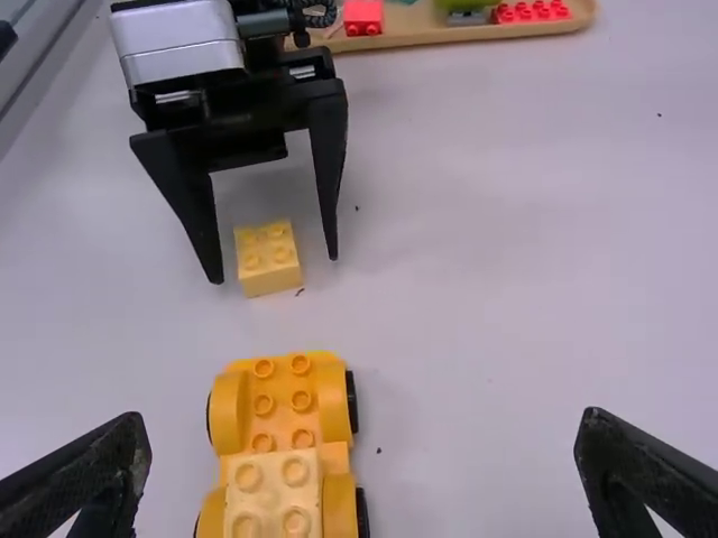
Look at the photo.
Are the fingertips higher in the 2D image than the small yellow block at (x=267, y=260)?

No.

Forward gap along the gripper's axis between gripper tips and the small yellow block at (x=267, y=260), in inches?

Along the gripper's pointing direction, the small yellow block at (x=267, y=260) lies ahead of the fingertips by 5.5 inches.

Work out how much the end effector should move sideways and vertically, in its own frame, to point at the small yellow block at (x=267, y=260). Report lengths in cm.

The in-plane displacement from the gripper axis to the small yellow block at (x=267, y=260) amounts to 5.0 centimeters left and 2.1 centimeters down.

